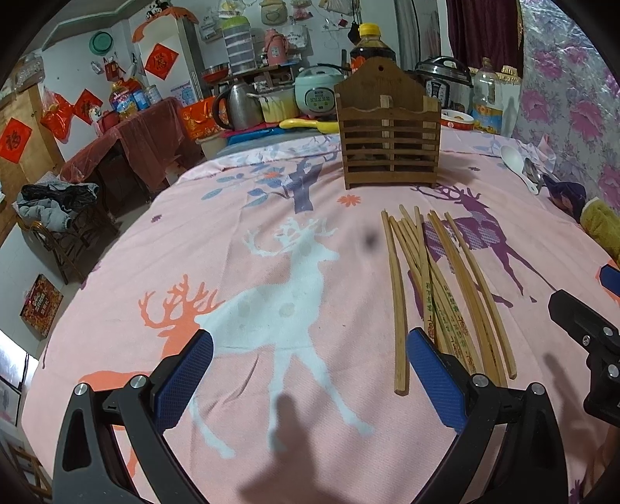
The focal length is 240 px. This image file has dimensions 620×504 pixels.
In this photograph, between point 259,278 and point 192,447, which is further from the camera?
point 259,278

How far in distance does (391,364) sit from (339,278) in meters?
0.09

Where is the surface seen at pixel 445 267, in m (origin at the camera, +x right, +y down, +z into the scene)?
(0.125, 0.003, 0.198)

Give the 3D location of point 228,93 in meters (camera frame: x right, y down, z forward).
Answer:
(-0.353, -0.731, 0.784)

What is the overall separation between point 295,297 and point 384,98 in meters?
0.29

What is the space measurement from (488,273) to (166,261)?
356 mm

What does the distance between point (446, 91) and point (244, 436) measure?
3.461 feet

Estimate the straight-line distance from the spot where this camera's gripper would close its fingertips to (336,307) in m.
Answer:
0.06

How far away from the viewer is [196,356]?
9.0 cm

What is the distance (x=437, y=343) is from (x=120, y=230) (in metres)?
2.15

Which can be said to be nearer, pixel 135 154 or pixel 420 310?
pixel 420 310

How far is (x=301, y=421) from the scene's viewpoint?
12.1 centimetres

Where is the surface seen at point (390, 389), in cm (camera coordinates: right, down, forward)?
(5.0, 7.9, 12.9)

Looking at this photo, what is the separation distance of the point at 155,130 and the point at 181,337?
1.89 m

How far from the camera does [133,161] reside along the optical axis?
1.15 meters

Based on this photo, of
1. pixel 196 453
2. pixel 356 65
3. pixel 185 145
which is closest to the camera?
pixel 196 453

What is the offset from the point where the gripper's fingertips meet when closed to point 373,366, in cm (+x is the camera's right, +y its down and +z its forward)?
(4.1, 3.3, 1.2)

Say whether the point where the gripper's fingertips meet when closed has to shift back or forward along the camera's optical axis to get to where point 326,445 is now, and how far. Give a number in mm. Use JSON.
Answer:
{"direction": "back", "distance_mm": 23}

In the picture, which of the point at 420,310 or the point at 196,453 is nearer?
the point at 196,453

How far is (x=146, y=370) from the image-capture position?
0.15 metres

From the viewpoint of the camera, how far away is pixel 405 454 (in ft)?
0.31

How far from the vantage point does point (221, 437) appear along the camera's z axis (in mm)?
113

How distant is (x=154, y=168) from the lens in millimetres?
1384

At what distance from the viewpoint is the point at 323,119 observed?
0.64 meters

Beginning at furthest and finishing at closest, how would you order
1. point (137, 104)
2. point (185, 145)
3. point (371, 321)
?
point (185, 145) > point (137, 104) > point (371, 321)

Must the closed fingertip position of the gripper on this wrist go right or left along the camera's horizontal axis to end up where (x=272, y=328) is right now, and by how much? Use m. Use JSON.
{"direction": "left", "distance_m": 0.029}

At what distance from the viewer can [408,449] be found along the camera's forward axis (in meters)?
0.10
